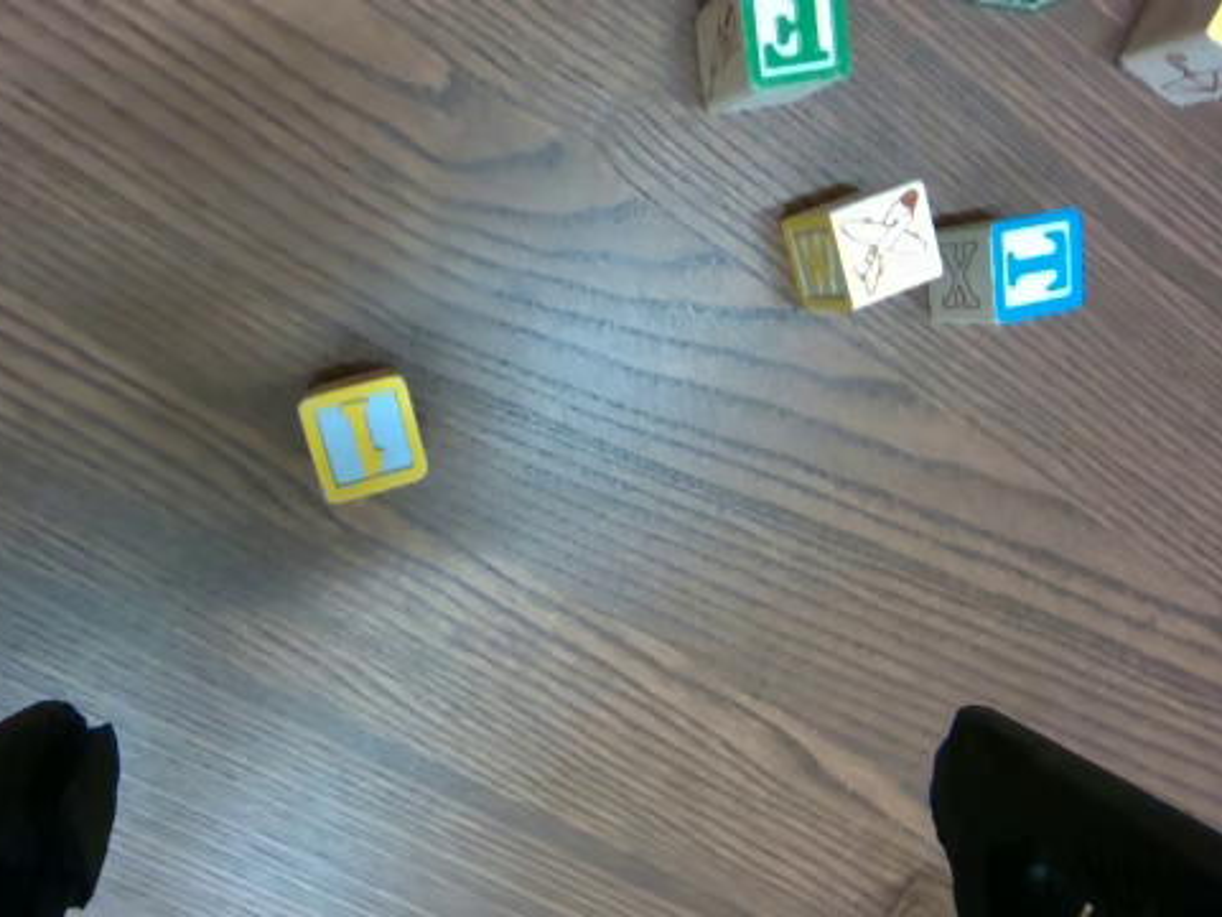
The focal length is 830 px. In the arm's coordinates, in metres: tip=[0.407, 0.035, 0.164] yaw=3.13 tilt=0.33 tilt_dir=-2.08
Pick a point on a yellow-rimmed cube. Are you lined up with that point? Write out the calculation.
Yellow-rimmed cube: pixel (357, 419)
Spot straight below the gripper: (403, 481)
Offset right in the image ≈ -0.014 m
Offset up in the image ≈ 0.024 m
Image right, in the arm's axes = (cos(yaw), sin(yaw)) = (cos(3.13), sin(3.13)) = (-1.000, 0.012)
Image up, in the arm's axes = (-sin(yaw), cos(yaw)) = (-0.012, -1.000)
Move = offset right * image right + offset up * image up = -0.014 * (-1.000, 0.012) + 0.024 * (-0.012, -1.000) = (0.014, -0.024) m
Goal = tip + move = (0.407, 0.035) + (0.014, -0.024) = (0.421, 0.011) m
Length of the move = sqrt(0.014^2 + (-0.024)^2) = 0.028 m
Lined up (within 0.02 m)? 0.028 >= 0.02, so no
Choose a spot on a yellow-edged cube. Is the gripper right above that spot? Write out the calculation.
Yellow-edged cube: pixel (861, 243)
Spot straight below the gripper: (403, 481)
Offset right in the image ≈ 0.129 m
Offset up in the image ≈ 0.075 m
Image right, in the arm's axes = (cos(yaw), sin(yaw)) = (cos(3.13), sin(3.13)) = (-1.000, 0.012)
Image up, in the arm's axes = (-sin(yaw), cos(yaw)) = (-0.012, -1.000)
Move = offset right * image right + offset up * image up = 0.129 * (-1.000, 0.012) + 0.075 * (-0.012, -1.000) = (-0.130, -0.073) m
Goal = tip + move = (0.407, 0.035) + (-0.130, -0.073) = (0.277, -0.038) m
Length of the move = sqrt((-0.130)^2 + (-0.073)^2) = 0.149 m
Lined up (within 0.02 m)? 0.149 >= 0.02, so no
